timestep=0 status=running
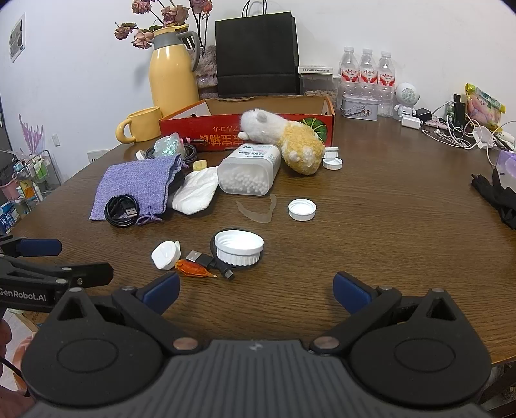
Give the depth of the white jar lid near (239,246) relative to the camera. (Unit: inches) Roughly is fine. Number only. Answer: 8
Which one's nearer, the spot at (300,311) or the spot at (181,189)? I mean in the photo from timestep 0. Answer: spot at (300,311)
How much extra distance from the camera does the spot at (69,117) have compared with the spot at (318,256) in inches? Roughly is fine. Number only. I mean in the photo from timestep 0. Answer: 33
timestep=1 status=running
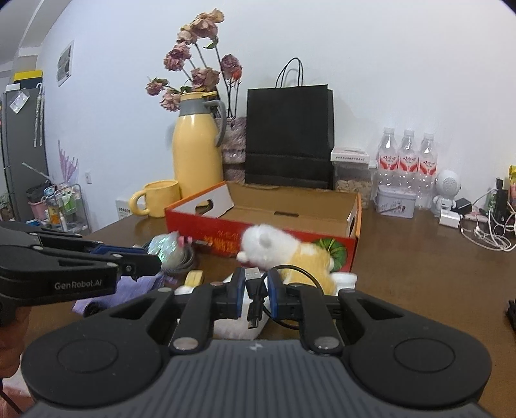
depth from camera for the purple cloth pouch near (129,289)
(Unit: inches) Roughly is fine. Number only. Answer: 10
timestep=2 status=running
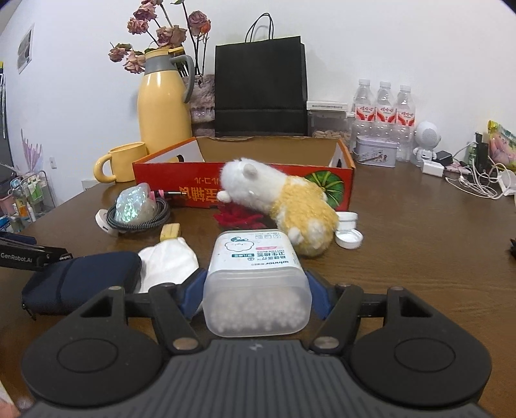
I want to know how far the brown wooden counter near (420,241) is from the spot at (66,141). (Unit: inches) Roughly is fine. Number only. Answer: 63
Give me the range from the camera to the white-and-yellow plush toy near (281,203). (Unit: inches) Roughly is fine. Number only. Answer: 9
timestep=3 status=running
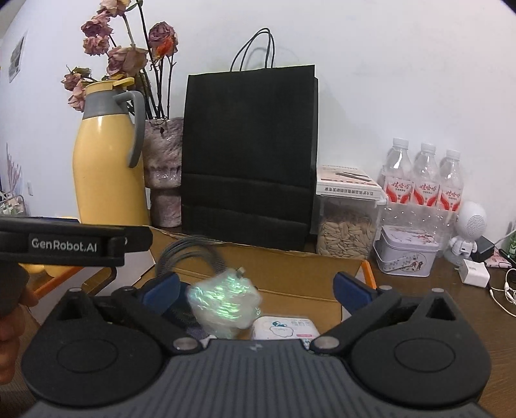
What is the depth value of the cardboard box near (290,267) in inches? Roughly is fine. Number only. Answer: 12
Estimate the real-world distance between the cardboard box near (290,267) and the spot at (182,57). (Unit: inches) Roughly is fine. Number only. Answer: 21
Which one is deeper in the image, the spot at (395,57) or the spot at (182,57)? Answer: spot at (182,57)
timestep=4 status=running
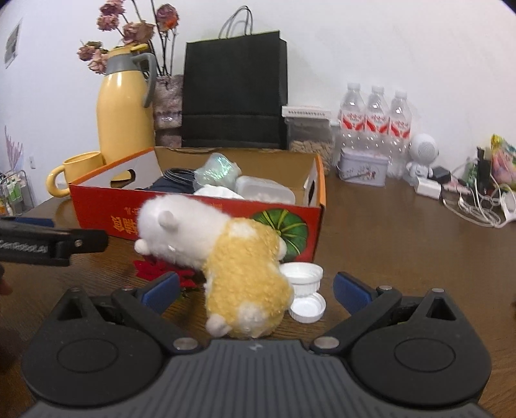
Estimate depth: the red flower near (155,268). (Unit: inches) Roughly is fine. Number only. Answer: 7
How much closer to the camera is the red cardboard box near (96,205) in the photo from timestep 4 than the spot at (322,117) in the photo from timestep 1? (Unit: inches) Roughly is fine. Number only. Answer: 12
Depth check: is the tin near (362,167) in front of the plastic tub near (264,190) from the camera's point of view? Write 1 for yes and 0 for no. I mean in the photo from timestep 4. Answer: 0
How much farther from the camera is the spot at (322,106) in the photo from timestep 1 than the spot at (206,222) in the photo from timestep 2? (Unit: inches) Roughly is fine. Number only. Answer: 10
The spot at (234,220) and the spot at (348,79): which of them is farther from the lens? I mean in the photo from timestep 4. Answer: spot at (348,79)
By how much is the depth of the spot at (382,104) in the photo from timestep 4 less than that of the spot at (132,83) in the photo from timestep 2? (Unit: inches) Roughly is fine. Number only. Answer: 11
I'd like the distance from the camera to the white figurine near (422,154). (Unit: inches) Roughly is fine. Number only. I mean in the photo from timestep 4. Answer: 19
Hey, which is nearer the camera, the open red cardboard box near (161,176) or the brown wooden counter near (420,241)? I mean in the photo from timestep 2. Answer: brown wooden counter
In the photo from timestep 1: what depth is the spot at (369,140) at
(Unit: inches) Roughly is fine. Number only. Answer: 25
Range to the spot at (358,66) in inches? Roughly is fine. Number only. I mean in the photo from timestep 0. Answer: 24
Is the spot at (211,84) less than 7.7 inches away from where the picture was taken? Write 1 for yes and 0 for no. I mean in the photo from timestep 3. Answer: 0
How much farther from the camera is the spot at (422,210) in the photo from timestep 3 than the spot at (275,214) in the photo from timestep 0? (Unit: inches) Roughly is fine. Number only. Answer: 5
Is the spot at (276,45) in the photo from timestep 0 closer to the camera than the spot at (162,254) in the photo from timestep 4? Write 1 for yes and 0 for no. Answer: 0
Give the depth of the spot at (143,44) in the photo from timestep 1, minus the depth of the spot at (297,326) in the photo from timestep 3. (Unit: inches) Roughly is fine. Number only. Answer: 26
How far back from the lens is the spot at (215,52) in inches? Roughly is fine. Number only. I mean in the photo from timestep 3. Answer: 18
